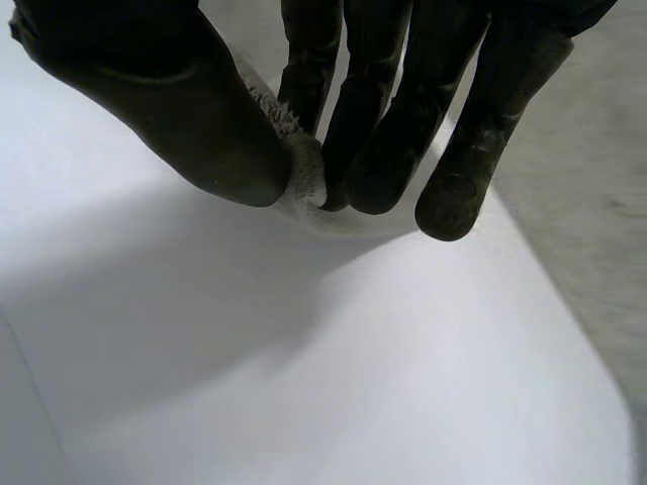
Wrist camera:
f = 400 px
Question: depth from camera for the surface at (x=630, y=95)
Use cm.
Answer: 43.8 cm

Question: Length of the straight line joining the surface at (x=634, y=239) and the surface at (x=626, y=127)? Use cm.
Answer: 13.1 cm

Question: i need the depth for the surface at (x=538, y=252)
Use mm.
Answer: 531 mm

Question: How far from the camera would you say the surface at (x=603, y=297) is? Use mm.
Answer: 497 mm

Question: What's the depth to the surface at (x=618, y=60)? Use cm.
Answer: 43.8 cm

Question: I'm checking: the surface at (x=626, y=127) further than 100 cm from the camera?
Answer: No

